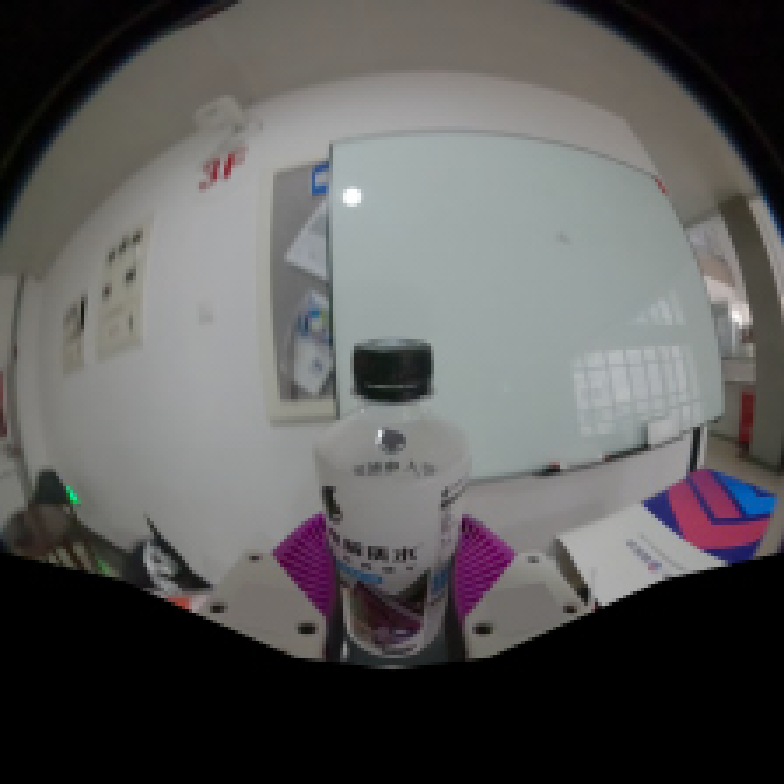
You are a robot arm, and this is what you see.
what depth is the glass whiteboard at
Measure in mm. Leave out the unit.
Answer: 555
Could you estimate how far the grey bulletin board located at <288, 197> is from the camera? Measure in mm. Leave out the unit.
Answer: 963
